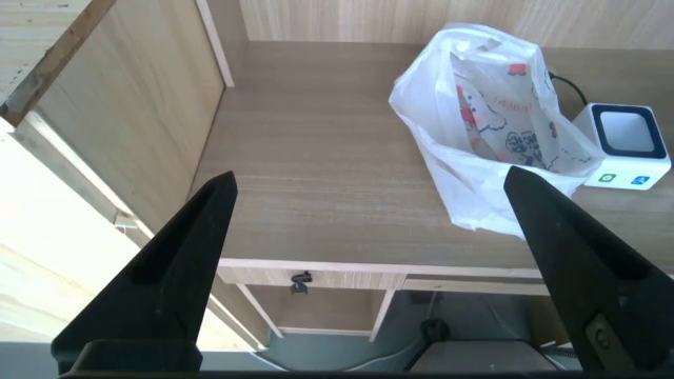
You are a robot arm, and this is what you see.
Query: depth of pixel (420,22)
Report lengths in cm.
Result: roughly 66.4cm
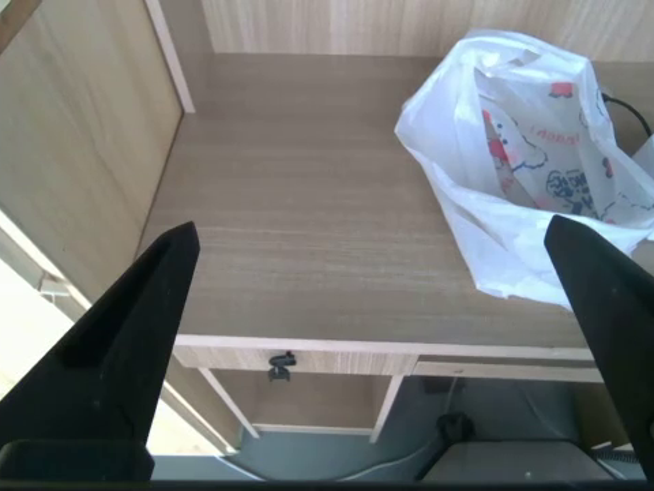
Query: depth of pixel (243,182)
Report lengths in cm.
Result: roughly 56.4cm
